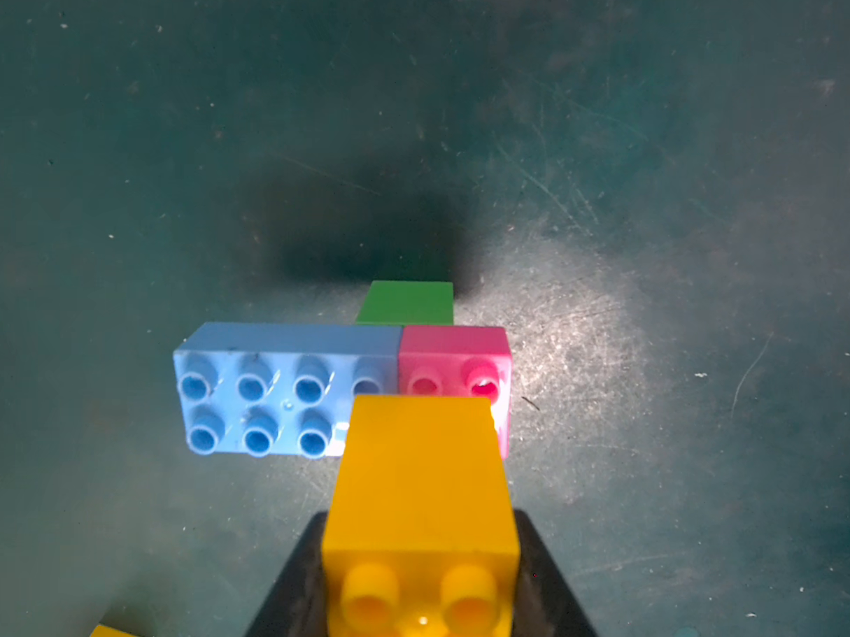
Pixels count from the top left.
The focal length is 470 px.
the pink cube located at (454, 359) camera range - 130 mm.
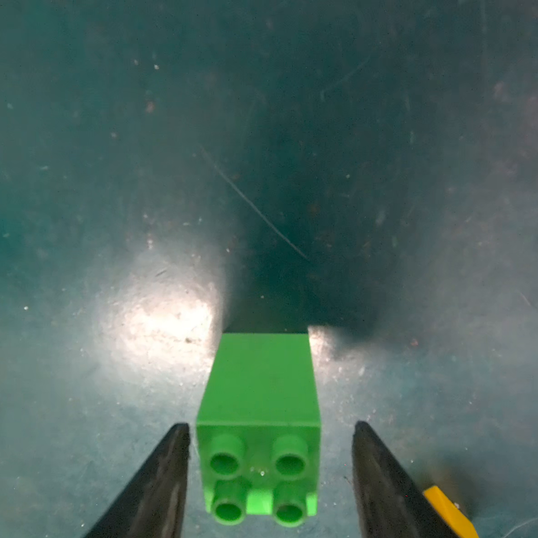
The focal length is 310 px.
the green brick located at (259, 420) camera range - 78 mm.
